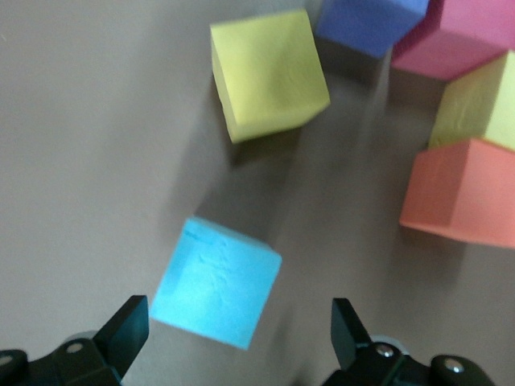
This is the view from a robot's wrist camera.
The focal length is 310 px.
Teleop here — fingers closer to the loose yellow block @ (x=268, y=73) or the loose light blue block @ (x=216, y=283)? Reply in plain English.
Answer:
The loose light blue block is nearer.
